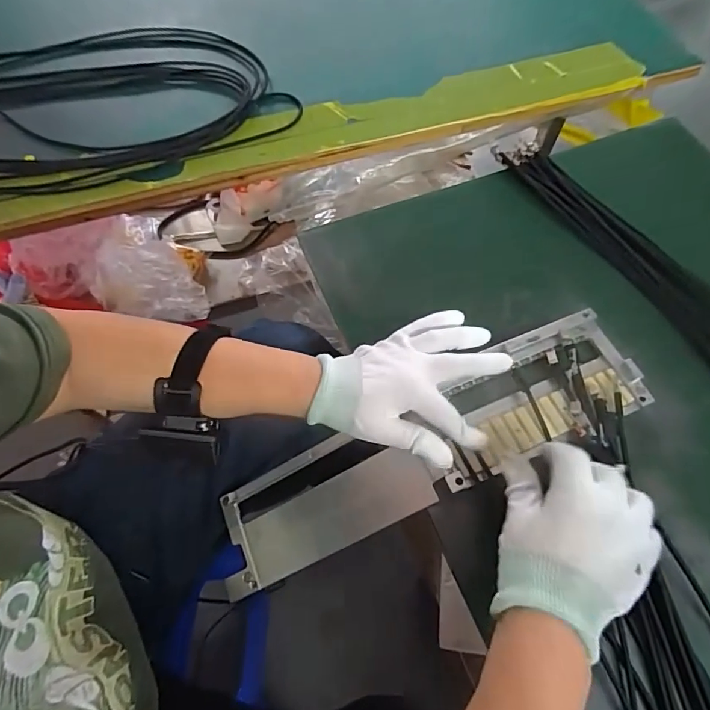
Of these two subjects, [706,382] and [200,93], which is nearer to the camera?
[706,382]

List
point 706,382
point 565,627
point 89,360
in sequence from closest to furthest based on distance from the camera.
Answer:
point 565,627 → point 89,360 → point 706,382

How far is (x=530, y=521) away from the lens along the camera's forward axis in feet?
0.96

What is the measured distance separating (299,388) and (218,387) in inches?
2.52

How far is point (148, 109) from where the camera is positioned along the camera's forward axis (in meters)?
0.57

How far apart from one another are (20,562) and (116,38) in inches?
25.98

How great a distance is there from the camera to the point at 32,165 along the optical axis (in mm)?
507

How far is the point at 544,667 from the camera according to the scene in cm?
25.3

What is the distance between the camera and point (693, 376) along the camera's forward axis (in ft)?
1.36

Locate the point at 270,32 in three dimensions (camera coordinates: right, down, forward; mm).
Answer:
(-124, -473, 671)

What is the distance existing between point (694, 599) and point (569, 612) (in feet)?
0.51

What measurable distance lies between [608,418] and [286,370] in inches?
10.70

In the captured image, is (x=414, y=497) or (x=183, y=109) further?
(x=183, y=109)

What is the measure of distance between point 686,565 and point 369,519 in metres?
0.24

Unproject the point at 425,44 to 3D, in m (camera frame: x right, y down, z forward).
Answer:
(0.105, -0.466, 0.685)

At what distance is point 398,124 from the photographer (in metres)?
0.55

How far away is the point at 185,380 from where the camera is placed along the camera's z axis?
14.05 inches

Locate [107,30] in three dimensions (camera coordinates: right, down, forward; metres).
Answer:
(-0.338, -0.442, 0.623)

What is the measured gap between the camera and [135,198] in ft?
1.63

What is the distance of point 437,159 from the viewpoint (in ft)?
2.08

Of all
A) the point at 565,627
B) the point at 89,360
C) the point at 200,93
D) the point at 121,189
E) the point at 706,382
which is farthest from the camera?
the point at 200,93

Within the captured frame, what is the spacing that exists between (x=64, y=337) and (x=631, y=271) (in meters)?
0.52

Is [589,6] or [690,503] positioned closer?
[690,503]
